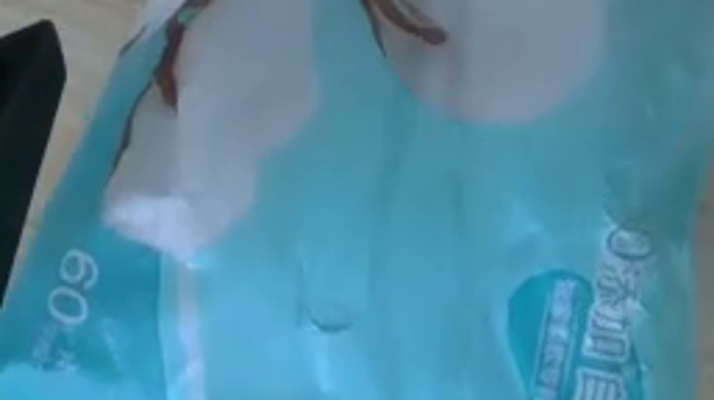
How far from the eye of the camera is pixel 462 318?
0.124 meters

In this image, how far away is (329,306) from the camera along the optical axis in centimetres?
12.6

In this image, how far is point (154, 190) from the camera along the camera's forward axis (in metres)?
0.132

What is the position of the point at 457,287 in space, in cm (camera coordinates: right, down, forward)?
(1.3, 1.1, 12.4)

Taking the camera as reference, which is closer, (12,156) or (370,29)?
(12,156)

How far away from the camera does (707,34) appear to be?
0.129 metres

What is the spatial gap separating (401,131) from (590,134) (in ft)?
0.085

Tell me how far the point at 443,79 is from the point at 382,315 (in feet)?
0.109

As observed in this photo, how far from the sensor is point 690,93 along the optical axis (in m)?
0.128

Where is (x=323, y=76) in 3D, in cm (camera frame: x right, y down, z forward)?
(-0.5, -1.7, 12.4)

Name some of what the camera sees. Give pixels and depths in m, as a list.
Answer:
- pack (423, 62): 0.123 m

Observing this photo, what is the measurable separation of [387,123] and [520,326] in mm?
33

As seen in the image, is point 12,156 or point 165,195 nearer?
point 12,156

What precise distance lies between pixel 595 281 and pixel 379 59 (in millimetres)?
42

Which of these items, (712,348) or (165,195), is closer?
(165,195)

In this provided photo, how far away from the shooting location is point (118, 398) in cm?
13.5

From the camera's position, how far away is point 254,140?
124 mm

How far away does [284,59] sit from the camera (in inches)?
4.89
